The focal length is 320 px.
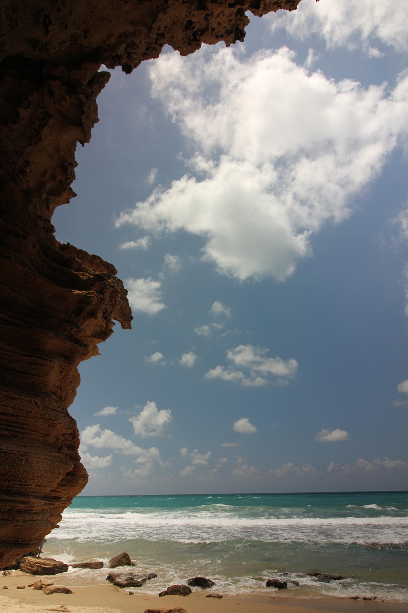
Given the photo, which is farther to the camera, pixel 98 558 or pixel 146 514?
pixel 146 514

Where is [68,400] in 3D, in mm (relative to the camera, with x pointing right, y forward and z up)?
(-2533, 5961, -1759)

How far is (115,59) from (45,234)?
123 inches

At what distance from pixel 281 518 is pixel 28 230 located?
2762 centimetres

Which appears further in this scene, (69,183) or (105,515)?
(105,515)

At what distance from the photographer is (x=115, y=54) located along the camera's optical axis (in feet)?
16.9

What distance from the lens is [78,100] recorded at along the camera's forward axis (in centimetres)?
527

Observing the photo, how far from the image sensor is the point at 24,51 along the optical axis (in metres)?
4.75

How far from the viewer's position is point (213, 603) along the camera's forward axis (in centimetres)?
759

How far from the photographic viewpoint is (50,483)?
4730mm

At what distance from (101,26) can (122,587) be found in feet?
41.7

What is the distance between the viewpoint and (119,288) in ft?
23.9

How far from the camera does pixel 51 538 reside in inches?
652

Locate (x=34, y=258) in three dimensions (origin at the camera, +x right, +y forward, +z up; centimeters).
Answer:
(-281, 528, 80)

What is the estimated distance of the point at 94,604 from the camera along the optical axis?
7562 millimetres

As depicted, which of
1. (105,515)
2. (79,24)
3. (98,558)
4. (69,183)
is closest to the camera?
(79,24)

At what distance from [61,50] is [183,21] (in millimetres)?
1949

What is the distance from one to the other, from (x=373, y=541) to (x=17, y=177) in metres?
19.5

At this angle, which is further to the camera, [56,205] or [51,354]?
[56,205]

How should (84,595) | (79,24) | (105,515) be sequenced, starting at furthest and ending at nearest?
(105,515) > (84,595) > (79,24)

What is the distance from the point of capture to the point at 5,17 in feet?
13.3

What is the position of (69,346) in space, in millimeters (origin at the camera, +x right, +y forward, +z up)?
(-2339, 5523, -684)

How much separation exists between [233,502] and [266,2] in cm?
5772
